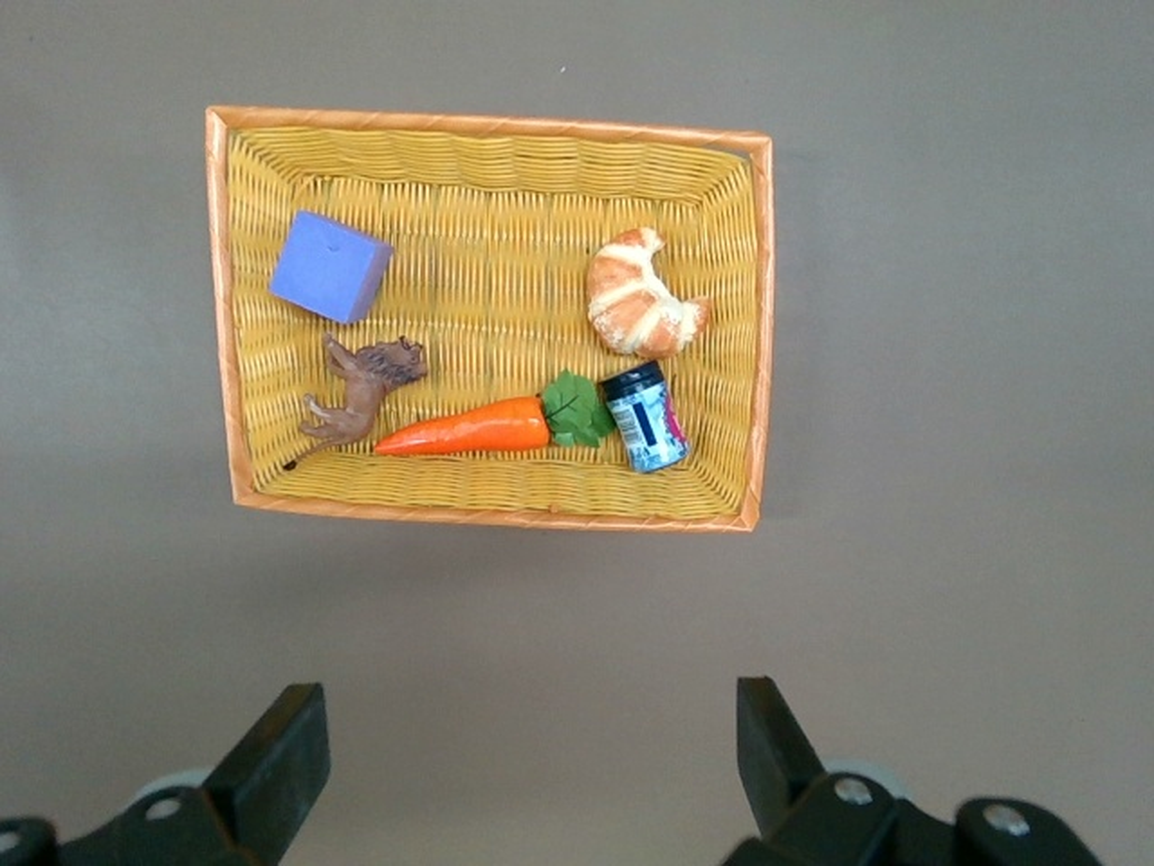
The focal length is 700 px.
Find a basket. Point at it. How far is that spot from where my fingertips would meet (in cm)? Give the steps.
Where the fingertips would meet: pixel (535, 690), depth: about 16.4 cm
Basket: pixel (494, 208), depth: about 54.4 cm
Ahead = object depth - fingertip depth = 54.4 - 16.4 = 38.0 cm
Right of the fingertips: about -5.7 cm
Down from the fingertips: about -23.7 cm
Straight-line distance = sqrt(ahead^2 + right^2 + down^2) = sqrt(38.0^2 + (-5.7)^2 + (-23.7)^2) = 45.1 cm
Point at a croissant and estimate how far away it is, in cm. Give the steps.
Position in the image: (635, 314)
Edges: (601, 250), (680, 349)
Size in the image = sqrt((680 - 601)^2 + (349 - 250)^2) = 127 px
Physical size: about 9.4 cm
Distance from the camera = focal length * physical size / size in the image = 700 * 9.4 / 127 = 51.8 cm
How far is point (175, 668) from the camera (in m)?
0.597
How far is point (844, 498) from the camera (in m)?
0.581
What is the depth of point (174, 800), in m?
0.105
